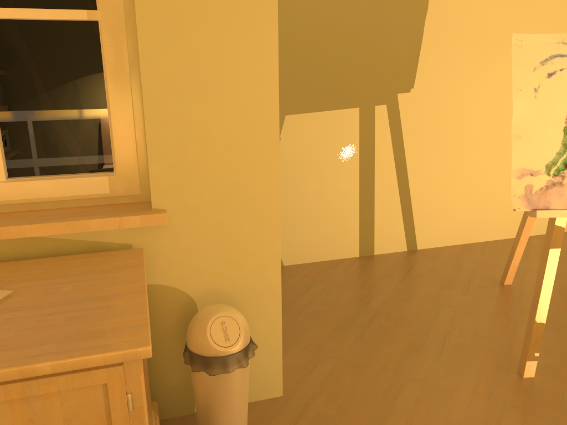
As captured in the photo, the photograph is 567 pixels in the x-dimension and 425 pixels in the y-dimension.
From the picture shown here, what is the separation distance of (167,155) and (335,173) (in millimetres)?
1884

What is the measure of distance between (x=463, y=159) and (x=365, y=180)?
809 millimetres

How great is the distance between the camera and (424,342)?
2.44m

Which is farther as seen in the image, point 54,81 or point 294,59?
point 294,59

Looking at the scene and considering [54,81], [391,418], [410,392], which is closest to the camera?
[54,81]

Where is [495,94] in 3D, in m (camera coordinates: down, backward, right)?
(-0.87, -3.60, 1.56)

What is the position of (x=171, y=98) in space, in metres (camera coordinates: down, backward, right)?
(-0.38, -1.62, -0.37)

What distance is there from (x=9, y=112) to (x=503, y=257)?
3231mm

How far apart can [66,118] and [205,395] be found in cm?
105

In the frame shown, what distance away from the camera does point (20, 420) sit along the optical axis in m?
1.04

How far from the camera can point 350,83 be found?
3.26m

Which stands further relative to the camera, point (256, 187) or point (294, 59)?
point (294, 59)

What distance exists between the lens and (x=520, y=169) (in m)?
2.01

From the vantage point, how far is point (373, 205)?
3.54m

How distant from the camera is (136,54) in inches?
66.5

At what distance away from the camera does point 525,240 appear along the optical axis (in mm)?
2896

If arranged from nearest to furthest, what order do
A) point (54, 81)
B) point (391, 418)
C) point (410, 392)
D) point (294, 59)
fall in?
point (54, 81), point (391, 418), point (410, 392), point (294, 59)

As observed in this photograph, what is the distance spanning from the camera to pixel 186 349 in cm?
164

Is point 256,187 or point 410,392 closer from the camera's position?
point 256,187

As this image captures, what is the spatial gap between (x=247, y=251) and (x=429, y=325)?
1279mm

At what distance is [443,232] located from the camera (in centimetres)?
377

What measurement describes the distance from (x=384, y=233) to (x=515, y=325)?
3.99 ft

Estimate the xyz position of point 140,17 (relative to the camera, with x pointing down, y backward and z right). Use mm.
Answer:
(-607, -1532, -445)
